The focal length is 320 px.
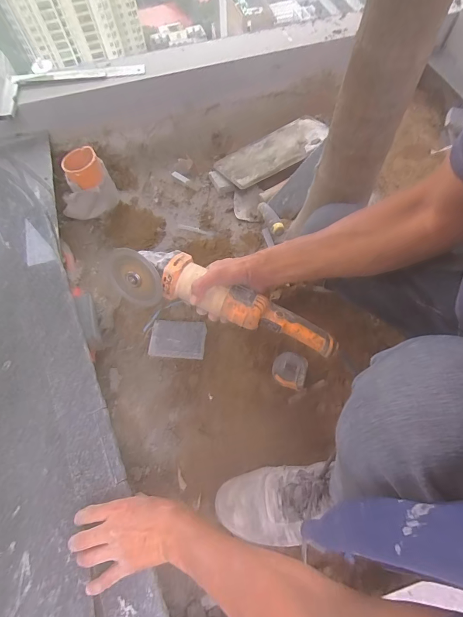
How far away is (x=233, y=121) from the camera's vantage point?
1025 millimetres

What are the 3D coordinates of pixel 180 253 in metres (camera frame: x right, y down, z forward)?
(-0.088, -0.094, 0.542)

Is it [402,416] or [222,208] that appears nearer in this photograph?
[402,416]

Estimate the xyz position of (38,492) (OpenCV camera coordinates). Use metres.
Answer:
(-0.309, 0.295, 0.506)

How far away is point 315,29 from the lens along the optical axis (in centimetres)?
93.6

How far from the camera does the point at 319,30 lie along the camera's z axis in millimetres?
938

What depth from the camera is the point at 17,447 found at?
532 millimetres

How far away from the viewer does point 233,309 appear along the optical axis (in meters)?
0.510

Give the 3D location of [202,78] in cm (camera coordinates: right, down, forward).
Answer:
(-8.4, -65.2, 89.7)

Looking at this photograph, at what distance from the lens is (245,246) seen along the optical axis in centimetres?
78.1

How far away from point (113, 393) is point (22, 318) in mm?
238

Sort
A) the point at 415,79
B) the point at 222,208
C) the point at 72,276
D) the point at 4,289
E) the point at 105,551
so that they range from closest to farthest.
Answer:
1. the point at 415,79
2. the point at 105,551
3. the point at 4,289
4. the point at 72,276
5. the point at 222,208

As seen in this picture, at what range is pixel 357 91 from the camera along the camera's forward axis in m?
0.401

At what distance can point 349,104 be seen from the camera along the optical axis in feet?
1.374

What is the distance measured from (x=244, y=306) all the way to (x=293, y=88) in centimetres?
86.0

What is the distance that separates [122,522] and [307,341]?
366 millimetres

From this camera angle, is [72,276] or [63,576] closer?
[63,576]

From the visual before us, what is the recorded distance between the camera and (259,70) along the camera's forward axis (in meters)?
0.932

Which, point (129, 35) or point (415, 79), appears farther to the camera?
point (129, 35)

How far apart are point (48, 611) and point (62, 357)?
367mm

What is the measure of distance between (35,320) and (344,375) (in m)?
0.640

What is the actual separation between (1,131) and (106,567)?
41.58 inches

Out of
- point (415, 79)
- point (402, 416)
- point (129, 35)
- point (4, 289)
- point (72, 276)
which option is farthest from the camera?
point (129, 35)
